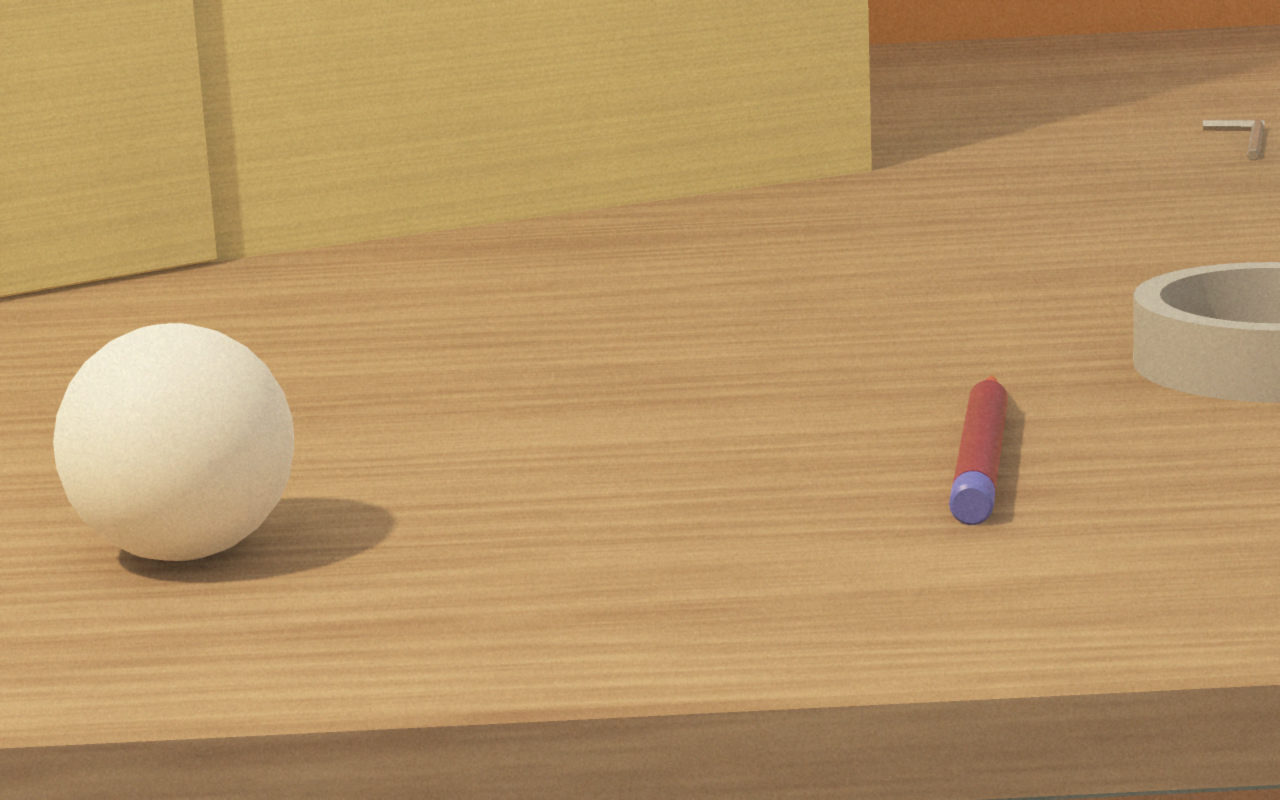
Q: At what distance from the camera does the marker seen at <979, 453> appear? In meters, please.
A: about 0.756 metres
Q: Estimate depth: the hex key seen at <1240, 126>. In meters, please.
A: about 1.273 metres
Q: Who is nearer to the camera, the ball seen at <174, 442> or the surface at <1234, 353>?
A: the ball seen at <174, 442>
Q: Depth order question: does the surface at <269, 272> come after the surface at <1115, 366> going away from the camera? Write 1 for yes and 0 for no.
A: 1
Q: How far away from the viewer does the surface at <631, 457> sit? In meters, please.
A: about 0.809 metres
